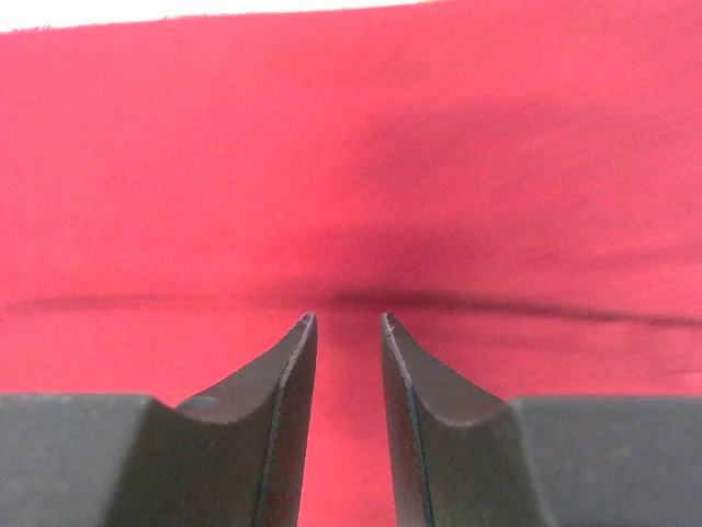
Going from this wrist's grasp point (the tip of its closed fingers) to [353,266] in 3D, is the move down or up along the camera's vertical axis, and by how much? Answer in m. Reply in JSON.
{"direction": "up", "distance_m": 0.020}

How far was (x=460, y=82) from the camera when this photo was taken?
14.7 centimetres

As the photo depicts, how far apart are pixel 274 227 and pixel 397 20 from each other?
88 mm

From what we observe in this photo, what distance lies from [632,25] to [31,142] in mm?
239

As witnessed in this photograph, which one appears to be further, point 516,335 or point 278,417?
point 516,335

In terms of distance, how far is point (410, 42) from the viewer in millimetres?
147

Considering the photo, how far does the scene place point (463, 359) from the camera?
17.3 cm

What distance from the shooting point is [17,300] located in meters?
0.22

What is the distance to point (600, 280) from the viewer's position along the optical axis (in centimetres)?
15.3

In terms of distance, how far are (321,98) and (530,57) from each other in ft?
0.24

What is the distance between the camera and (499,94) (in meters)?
0.14

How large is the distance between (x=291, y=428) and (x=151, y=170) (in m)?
0.14

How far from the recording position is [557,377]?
0.17 m

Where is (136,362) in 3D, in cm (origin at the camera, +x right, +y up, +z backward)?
(-10.8, -4.7, -21.5)

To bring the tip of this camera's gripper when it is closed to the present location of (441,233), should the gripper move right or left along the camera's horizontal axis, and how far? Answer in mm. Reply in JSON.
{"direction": "right", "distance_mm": 35}

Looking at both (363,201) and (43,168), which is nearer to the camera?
(363,201)

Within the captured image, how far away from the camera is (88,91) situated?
0.18 metres

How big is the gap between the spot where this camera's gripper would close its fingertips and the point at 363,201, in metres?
0.05

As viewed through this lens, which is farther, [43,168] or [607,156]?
[43,168]

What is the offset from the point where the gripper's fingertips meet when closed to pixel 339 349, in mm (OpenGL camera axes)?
(-4, -15, -33)

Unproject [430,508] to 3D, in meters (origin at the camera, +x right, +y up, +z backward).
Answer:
(0.013, -0.038, -0.068)

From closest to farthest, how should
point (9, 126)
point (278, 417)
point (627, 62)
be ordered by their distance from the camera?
point (278, 417)
point (627, 62)
point (9, 126)

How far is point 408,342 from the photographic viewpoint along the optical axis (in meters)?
0.12

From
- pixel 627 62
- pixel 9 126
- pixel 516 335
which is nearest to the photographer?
pixel 627 62

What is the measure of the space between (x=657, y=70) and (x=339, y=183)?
4.31 inches

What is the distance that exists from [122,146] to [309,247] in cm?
9.2

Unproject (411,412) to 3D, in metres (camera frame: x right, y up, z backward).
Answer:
(0.011, -0.026, -0.076)
